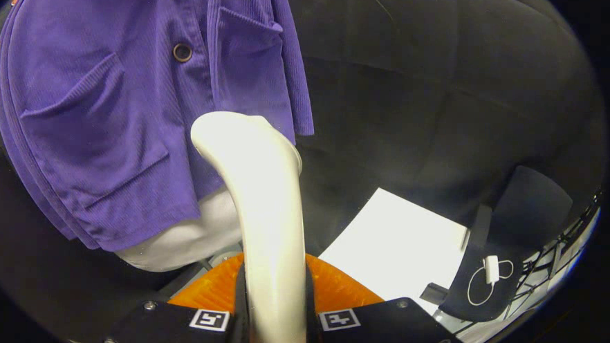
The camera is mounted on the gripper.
From the viewpoint, the purple short-sleeved shirt near (131, 75) is farther than pixel (303, 263) by approximately 4.6 centimetres.
Along the camera's viewing axis, the orange stool seat near (338, 289) is 9.5 centimetres out.
In terms of distance to the camera, between the garment steamer near (269, 234) and pixel (385, 27) the larger belongs to pixel (385, 27).
The camera's distance to pixel (297, 129) comes out to 36.5 centimetres.
The camera sees pixel (361, 189) at a depth of 89.7 centimetres.
The distance from the camera to pixel (251, 285) is 9.9 centimetres.
The distance of the garment steamer near (269, 234) from the purple short-sleeved shirt near (131, 75) is about 21.9 centimetres.
Taking depth into account, the orange stool seat near (338, 289) and pixel (361, 189) are 82.9 centimetres apart.
